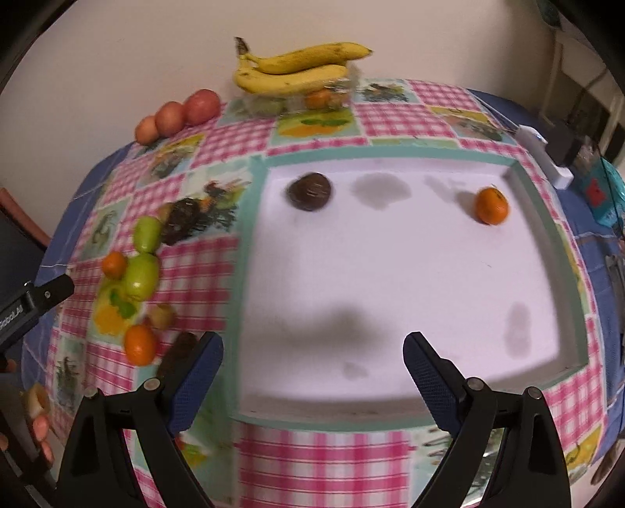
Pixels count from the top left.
The orange has a depth from the camera of 6.1 in.
The span of the dark fruit from edge to edge is 1.5 in.
Seen from the camera, the dark fruit lies at a depth of 7.3 in.
